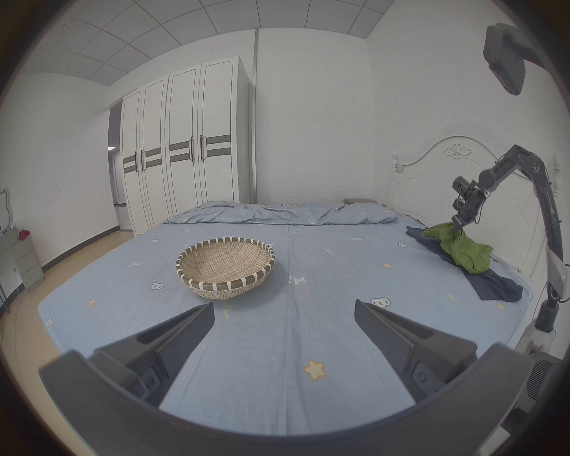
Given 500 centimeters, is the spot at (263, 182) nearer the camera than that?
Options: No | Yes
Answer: Yes
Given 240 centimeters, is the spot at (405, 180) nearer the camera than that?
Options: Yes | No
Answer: Yes
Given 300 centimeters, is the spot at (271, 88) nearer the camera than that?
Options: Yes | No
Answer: Yes
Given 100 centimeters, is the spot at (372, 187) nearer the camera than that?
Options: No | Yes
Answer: No
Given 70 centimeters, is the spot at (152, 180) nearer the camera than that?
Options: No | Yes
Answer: No
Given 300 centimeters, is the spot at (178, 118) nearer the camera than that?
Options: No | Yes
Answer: Yes
